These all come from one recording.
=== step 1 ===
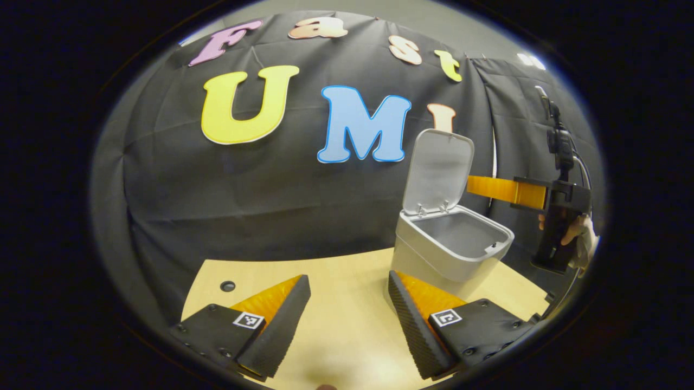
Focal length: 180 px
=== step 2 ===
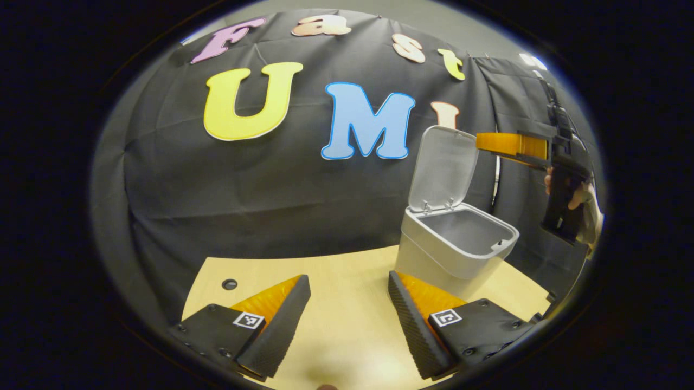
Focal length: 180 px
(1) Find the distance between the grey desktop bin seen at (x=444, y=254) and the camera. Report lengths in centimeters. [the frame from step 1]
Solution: Maybe 22.1 centimeters.
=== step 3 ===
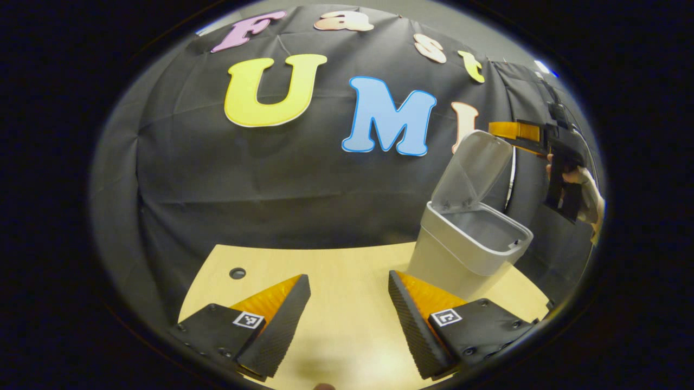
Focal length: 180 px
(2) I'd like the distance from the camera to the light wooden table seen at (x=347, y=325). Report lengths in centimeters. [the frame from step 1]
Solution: It's about 33.3 centimeters away.
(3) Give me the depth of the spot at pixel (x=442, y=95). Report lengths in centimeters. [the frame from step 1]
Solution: 63.3 centimeters, roughly.
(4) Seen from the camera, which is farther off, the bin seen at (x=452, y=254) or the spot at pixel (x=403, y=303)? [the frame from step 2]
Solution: The more distant is the bin seen at (x=452, y=254).
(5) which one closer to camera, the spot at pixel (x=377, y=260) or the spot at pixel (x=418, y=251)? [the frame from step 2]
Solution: It's the spot at pixel (x=418, y=251).
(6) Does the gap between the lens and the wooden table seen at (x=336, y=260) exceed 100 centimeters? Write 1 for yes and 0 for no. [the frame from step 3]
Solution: 0
